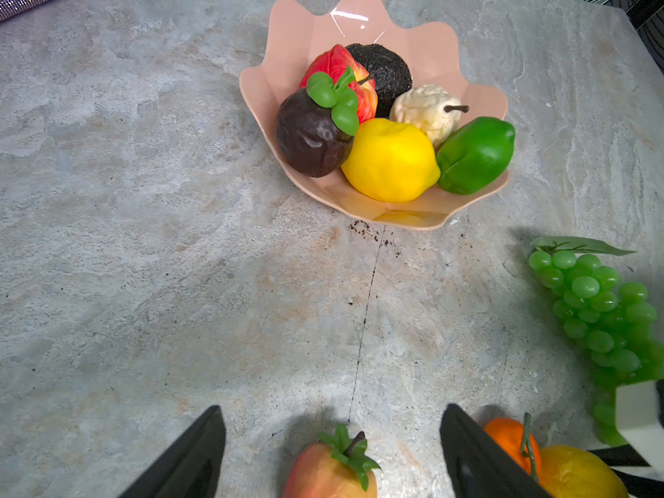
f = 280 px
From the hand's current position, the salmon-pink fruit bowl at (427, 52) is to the right.
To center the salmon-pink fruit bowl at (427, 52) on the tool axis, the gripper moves 11.0 centimetres right and 13.8 centimetres up.
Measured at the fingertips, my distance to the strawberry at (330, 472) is 10.3 centimetres.
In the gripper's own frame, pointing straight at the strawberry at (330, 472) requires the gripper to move down.
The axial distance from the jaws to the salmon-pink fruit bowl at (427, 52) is 31.0 centimetres.
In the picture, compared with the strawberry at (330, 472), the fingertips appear higher.
